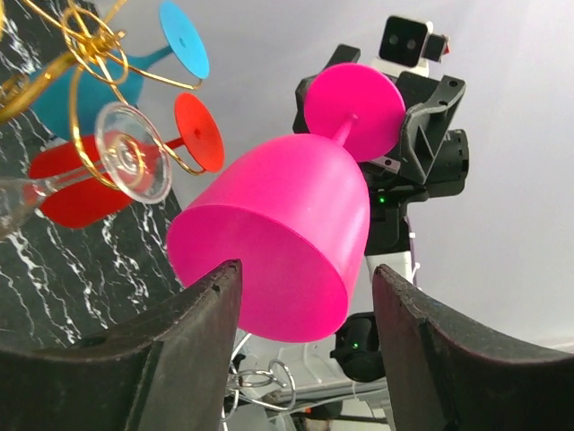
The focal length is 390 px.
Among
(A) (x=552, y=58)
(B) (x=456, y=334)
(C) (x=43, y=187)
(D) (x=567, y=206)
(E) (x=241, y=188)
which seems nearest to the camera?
(B) (x=456, y=334)

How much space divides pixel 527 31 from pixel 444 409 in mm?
784

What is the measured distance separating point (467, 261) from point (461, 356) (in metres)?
0.834

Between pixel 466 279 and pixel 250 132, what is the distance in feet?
1.875

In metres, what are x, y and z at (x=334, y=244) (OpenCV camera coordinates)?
(0.020, 0.012, 0.157)

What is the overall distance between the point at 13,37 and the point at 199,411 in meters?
0.749

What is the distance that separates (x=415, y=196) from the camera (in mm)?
431

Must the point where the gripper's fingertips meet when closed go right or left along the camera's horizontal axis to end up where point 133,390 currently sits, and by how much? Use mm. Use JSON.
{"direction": "left", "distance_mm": 29}

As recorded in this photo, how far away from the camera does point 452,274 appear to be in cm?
82.4

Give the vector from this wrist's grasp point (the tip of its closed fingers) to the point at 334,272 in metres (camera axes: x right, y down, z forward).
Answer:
(0.012, 0.003, 0.003)

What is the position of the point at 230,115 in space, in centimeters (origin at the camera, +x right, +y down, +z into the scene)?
(-12.3, -21.8, 85.8)

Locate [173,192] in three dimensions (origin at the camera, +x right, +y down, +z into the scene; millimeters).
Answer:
(-261, -53, 918)

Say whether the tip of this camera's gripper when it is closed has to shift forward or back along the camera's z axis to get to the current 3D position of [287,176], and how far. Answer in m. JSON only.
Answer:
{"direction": "forward", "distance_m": 0.020}

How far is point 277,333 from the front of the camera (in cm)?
17.7

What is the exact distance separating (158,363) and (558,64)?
0.817 meters

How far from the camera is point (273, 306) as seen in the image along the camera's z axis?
0.171 metres

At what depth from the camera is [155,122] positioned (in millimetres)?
910

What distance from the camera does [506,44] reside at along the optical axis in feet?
2.163

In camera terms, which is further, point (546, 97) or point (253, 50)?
point (253, 50)

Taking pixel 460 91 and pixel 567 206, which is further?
pixel 567 206

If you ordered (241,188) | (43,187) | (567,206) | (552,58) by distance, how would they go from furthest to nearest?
(567,206), (552,58), (43,187), (241,188)

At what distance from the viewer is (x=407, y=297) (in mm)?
99

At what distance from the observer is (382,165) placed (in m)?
0.346

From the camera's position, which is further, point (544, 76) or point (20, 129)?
point (544, 76)

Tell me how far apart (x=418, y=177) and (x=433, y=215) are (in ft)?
1.668

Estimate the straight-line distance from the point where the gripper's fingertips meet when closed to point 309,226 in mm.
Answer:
15

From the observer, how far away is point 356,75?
258 mm
